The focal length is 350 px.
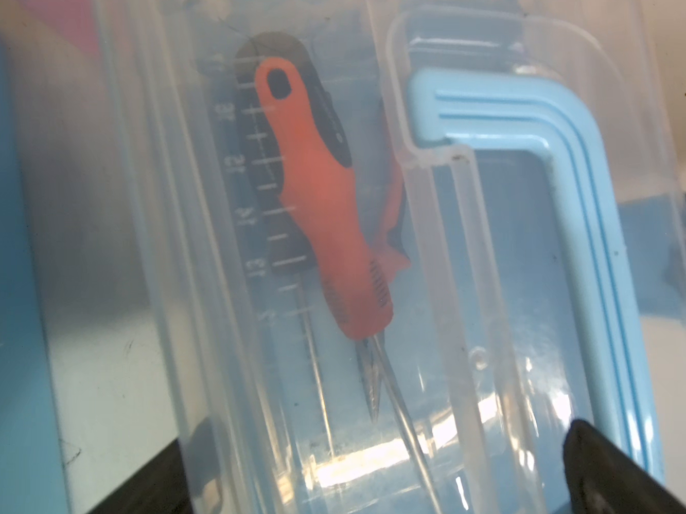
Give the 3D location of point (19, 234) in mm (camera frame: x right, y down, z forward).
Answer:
(-149, -11, 186)

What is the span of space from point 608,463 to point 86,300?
22.1 centimetres

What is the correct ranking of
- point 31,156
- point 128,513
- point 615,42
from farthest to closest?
point 615,42 → point 31,156 → point 128,513

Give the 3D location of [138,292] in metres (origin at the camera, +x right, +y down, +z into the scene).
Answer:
(-0.101, 0.016, 0.194)

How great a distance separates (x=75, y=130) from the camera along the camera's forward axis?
191 millimetres

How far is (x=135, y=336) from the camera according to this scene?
7.62 inches

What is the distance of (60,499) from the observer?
0.624 feet

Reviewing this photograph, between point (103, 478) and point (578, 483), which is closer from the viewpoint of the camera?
point (578, 483)

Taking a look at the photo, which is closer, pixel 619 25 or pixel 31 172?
pixel 31 172

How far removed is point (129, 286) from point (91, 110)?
0.09m

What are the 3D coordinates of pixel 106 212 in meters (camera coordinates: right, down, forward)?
(-0.116, -0.022, 0.192)

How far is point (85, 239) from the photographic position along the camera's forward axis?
0.19 m

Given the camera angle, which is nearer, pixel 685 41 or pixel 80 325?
pixel 80 325

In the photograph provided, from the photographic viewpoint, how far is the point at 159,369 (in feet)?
0.64

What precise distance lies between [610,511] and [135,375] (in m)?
0.20

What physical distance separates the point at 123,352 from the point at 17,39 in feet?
0.50

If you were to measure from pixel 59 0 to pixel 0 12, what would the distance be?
26mm

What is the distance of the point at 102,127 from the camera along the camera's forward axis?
0.630 feet

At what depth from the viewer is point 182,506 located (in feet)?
0.29

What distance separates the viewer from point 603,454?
0.07 metres

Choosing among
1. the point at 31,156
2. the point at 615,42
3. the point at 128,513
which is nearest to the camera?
the point at 128,513

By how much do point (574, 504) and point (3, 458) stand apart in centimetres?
24.0

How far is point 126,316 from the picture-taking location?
0.19 meters
